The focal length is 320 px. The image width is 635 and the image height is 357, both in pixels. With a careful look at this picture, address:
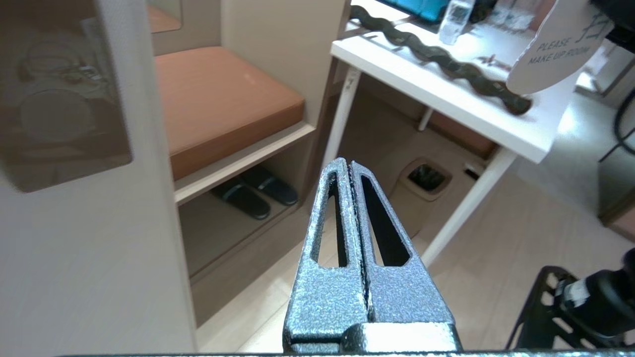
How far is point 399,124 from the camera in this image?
2.027 meters

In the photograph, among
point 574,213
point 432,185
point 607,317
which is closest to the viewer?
point 607,317

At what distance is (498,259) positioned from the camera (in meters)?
1.419

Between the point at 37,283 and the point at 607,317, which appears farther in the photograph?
the point at 607,317

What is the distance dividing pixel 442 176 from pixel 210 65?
94.9 cm

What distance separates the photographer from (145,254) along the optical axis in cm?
34.7

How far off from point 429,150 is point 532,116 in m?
1.113

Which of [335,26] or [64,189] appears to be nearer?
[64,189]

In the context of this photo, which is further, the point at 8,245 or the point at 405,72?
the point at 405,72

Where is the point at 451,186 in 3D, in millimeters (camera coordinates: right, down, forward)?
(694, 1, 1705)

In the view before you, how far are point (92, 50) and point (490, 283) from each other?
148.4cm

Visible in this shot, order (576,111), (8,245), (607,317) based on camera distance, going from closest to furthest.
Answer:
(8,245) < (607,317) < (576,111)

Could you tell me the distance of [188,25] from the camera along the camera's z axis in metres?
1.048

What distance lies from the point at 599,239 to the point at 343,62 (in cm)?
174.7

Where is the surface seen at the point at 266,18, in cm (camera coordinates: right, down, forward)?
(-16.6, -51.8, 98.8)

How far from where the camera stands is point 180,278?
421mm

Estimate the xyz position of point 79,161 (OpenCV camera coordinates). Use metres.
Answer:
(-0.169, -0.017, 0.225)

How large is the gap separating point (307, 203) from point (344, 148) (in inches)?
18.94

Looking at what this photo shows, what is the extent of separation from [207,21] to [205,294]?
91.1cm

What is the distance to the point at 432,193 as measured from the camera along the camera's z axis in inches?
46.82

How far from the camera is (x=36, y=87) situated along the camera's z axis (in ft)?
0.599

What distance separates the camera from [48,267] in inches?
10.70

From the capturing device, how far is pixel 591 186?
207.3 cm
